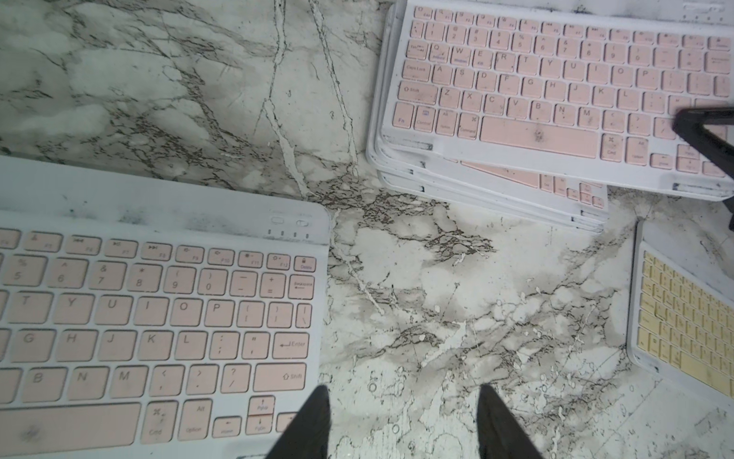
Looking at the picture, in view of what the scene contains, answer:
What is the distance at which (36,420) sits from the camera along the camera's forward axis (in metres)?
0.168

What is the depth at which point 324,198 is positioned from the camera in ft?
0.759

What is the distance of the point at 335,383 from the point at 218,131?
173 mm

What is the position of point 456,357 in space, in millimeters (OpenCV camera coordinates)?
(68, 89, 234)

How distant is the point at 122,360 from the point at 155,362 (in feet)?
0.047

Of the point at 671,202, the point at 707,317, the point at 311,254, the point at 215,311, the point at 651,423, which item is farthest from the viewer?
the point at 671,202

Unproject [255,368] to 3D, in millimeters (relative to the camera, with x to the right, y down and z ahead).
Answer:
(-64, 77, 196)

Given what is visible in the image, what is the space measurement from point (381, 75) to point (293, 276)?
0.165 m

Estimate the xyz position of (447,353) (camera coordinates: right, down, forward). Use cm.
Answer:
(6.1, 8.6, 23.2)

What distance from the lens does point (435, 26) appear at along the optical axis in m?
0.248

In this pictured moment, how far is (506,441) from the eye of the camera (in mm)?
66

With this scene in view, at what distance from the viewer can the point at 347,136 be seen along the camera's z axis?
9.65 inches

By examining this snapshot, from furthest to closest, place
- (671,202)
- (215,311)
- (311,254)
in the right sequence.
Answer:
(671,202) > (311,254) > (215,311)

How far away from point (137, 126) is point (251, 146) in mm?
63

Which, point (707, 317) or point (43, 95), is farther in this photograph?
point (707, 317)

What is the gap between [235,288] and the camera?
0.201 m

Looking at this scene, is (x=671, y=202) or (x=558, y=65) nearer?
(x=558, y=65)

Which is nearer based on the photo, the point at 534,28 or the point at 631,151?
the point at 631,151

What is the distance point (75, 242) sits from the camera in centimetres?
18.5

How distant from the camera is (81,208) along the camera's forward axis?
0.189 meters

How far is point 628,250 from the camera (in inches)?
12.22

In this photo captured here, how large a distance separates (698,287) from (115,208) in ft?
1.776

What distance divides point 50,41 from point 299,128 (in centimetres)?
14.4
